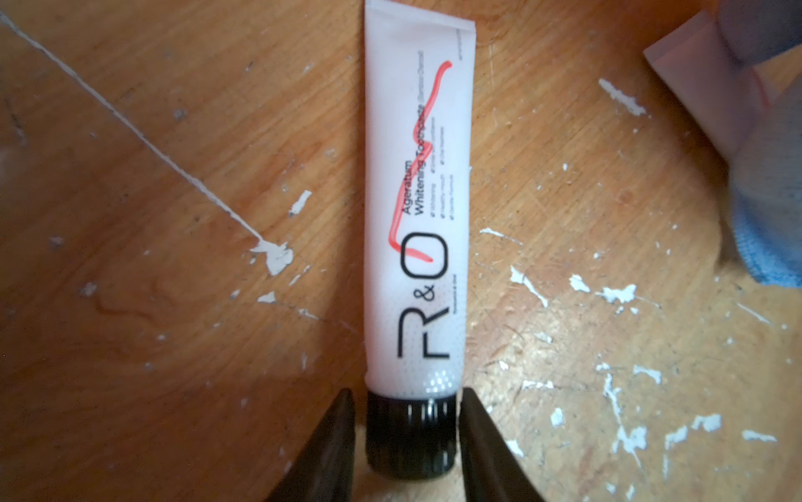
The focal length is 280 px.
Q: If the picture were mirrored top-to-bottom, would the red scribble then sit nearer the bottom edge than the black cap seen at (409, 434)?
A: Yes.
Q: If you cropped rows off the top of the photo one at a time, which of the black cap seen at (409, 434) or the red scribble would disappear first?
A: The red scribble.
